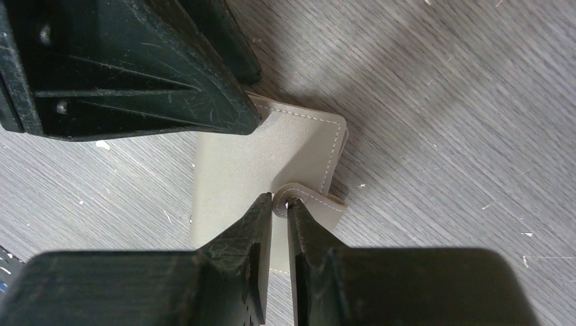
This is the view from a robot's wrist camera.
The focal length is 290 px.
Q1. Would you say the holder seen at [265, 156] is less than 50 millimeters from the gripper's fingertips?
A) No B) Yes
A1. B) Yes

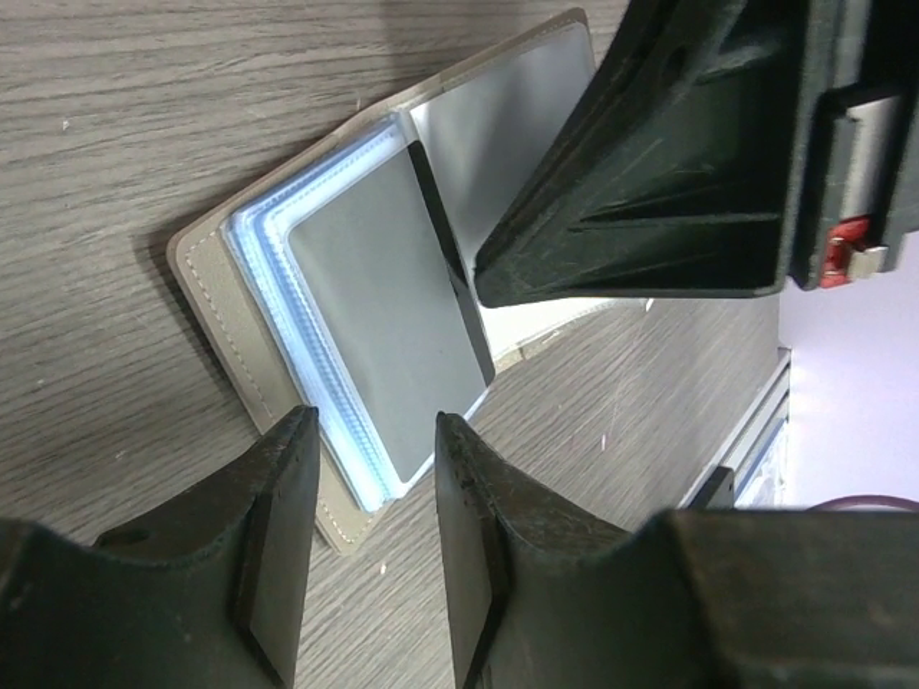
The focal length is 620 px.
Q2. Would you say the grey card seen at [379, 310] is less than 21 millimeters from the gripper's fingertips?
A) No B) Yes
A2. A) No

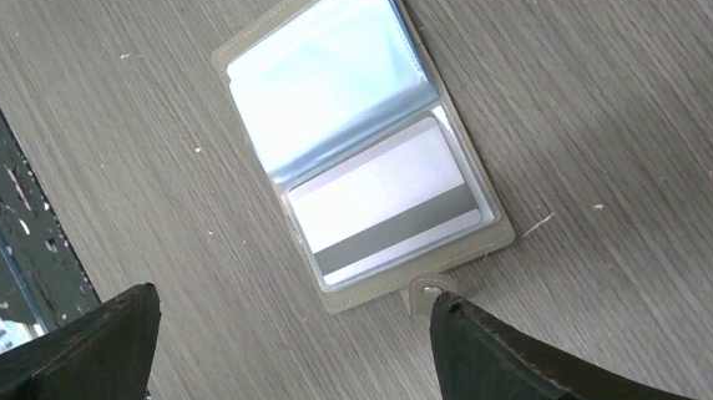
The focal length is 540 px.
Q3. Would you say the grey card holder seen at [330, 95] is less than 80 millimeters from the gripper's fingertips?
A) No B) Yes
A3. A) No

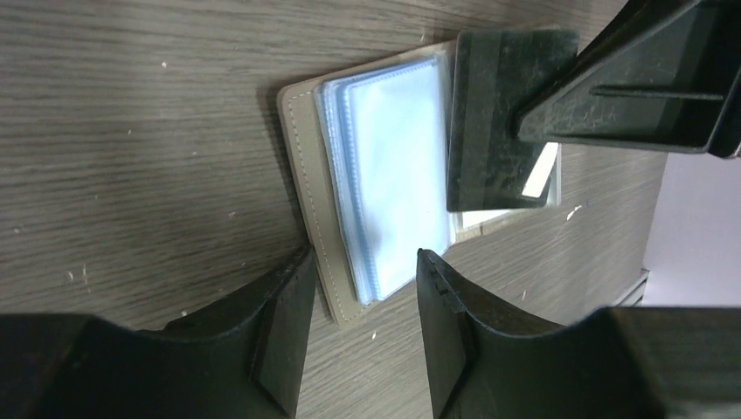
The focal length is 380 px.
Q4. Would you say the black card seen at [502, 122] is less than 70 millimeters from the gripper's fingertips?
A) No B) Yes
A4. A) No

